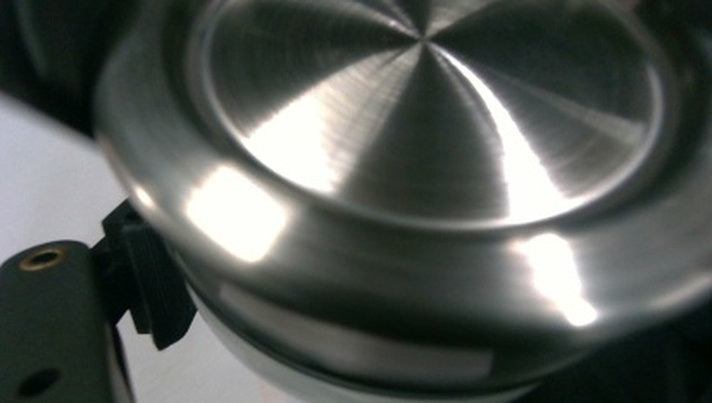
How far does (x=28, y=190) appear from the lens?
0.240 m

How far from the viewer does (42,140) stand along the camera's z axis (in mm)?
266

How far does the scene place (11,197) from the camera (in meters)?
0.235

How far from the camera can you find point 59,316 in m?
0.062

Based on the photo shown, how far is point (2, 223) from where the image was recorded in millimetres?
224

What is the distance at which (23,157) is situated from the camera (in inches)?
10.04

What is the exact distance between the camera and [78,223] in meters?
0.230
